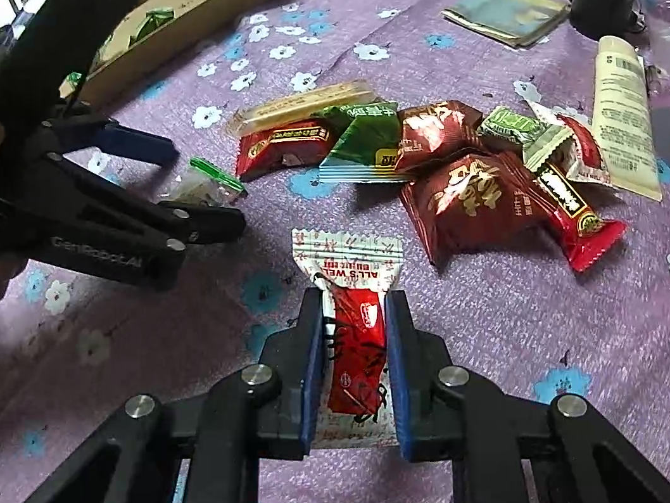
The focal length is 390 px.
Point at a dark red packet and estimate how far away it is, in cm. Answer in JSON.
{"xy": [473, 204], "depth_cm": 16.1}
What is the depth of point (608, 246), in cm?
15.0
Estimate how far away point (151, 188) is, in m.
0.224
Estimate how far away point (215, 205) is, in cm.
20.2
